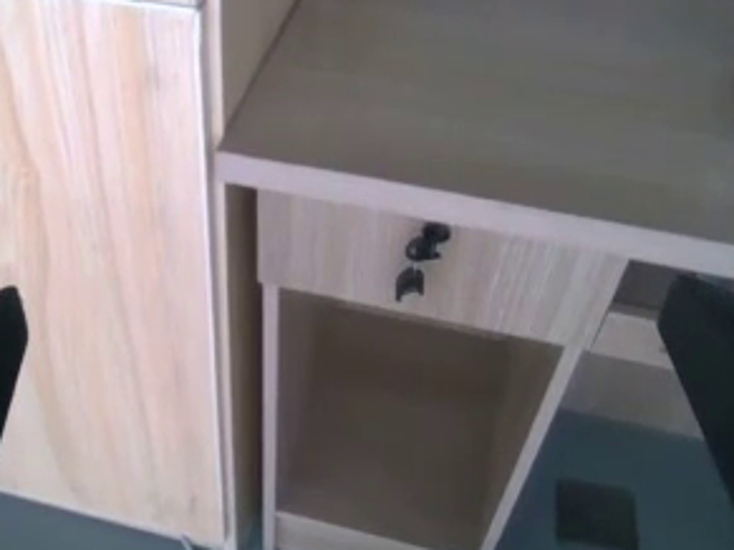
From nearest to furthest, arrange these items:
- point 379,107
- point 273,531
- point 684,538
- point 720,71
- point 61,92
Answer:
point 61,92 < point 379,107 < point 720,71 < point 273,531 < point 684,538

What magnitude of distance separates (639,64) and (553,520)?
0.675 meters

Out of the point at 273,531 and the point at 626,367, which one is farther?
the point at 626,367

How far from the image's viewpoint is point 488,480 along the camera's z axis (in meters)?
1.061

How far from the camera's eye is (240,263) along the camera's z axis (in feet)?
2.436

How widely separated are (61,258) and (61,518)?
0.551 m

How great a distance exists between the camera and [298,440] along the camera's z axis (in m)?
1.091

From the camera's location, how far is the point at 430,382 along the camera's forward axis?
46.60 inches

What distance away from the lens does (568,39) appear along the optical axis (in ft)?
2.568

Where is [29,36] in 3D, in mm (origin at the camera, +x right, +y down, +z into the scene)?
(-242, -171, 579)

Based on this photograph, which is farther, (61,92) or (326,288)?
(326,288)

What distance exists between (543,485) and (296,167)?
0.773 m

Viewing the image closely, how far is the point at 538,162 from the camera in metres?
0.652

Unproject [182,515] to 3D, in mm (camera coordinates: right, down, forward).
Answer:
(-231, 305, 996)

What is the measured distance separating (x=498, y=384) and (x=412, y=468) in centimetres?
18.9

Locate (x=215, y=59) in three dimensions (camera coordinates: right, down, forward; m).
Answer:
(-0.108, -0.151, 0.586)

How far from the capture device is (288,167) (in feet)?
2.036

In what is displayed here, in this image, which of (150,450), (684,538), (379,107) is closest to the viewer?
(379,107)

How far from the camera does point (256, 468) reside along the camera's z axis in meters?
1.005

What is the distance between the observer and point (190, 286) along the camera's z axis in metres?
0.719

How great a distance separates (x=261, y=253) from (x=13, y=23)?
10.19 inches

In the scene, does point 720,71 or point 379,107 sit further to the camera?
point 720,71

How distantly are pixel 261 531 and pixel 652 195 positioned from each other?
0.722 meters
